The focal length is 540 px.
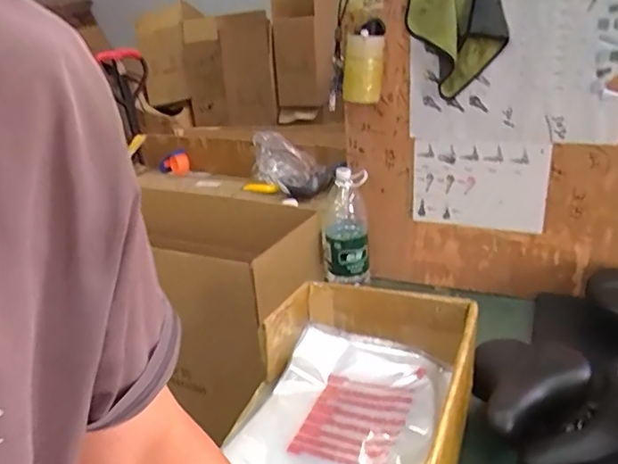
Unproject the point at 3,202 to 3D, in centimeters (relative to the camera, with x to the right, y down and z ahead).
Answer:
(-13.1, -1.3, 23.2)

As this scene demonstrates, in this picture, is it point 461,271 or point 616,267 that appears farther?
point 461,271

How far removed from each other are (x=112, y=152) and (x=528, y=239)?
3.497ft

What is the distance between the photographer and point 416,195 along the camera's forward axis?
127.8 centimetres

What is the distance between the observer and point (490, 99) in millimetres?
1110

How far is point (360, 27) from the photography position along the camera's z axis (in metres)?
1.16

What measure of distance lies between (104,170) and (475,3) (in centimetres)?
106.3

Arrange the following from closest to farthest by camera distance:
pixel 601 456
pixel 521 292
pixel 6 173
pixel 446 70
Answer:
pixel 6 173 → pixel 601 456 → pixel 446 70 → pixel 521 292

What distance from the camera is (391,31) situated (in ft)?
3.86

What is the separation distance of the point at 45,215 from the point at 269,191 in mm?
1508

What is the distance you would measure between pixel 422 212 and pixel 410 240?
0.07 meters

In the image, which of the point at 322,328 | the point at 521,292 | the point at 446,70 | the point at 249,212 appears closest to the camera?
the point at 322,328

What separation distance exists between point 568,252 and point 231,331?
2.379 ft

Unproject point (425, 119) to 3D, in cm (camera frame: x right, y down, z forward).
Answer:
(25.7, -24.8, 119.6)

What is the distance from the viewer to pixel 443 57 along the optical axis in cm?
110.4

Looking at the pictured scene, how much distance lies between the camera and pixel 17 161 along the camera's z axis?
23.5 cm

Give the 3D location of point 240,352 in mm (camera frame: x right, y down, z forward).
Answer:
(-135, 237, 1069)

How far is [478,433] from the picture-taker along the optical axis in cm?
86.8

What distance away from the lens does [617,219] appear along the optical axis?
1083mm

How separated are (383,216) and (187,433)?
0.95 metres

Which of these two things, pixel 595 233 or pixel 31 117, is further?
pixel 595 233

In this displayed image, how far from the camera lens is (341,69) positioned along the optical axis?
1.20 m
